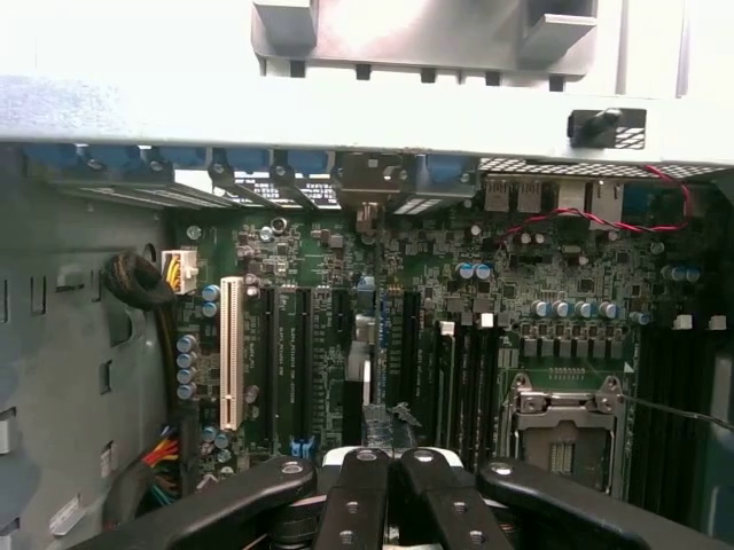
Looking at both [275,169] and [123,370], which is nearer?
[275,169]

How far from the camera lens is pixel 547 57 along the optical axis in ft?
0.885

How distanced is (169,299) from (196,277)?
0.144ft

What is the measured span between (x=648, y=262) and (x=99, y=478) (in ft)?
1.019

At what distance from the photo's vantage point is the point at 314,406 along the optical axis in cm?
26.7

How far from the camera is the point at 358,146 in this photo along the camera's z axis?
109 mm

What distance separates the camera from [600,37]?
0.276 meters

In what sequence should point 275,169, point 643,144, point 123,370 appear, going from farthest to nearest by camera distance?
point 123,370 → point 275,169 → point 643,144

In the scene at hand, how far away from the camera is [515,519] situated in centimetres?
9.4

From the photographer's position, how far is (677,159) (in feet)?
0.368

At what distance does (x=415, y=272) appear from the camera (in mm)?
263

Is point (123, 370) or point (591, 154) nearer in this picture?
point (591, 154)

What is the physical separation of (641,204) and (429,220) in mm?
122

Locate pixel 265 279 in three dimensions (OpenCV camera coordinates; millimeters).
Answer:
(-58, -1, 261)

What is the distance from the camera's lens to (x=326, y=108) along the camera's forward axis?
108 millimetres

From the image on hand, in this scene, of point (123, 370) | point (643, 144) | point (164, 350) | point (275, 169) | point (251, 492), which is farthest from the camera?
point (164, 350)

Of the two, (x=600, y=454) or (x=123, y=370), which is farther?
(x=600, y=454)

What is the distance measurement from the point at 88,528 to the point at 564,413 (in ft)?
0.819

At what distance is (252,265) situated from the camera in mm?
260

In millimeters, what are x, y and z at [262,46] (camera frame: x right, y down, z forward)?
(-62, -140, 267)

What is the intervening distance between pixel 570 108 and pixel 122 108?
4.29 inches

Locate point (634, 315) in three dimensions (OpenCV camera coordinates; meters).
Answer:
(0.159, 0.021, 0.264)

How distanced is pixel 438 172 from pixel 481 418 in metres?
0.177
